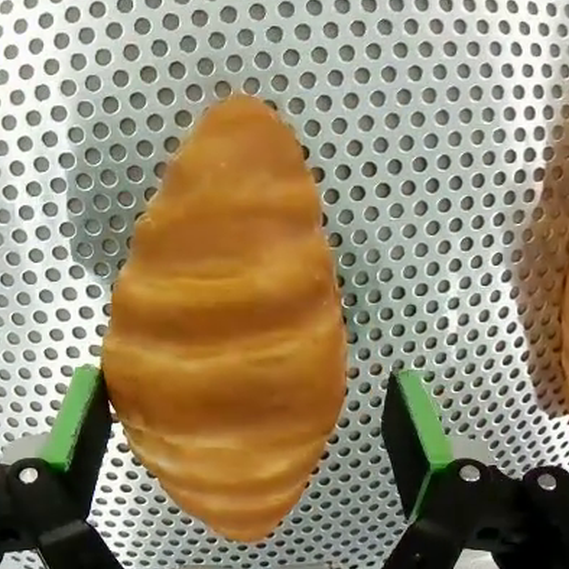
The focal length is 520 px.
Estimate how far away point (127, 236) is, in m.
0.15
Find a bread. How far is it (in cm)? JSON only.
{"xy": [224, 355], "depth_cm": 12.0}
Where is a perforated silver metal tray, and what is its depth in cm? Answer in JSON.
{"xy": [0, 68], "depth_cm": 13.8}
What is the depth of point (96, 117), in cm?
14.4
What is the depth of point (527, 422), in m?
0.19
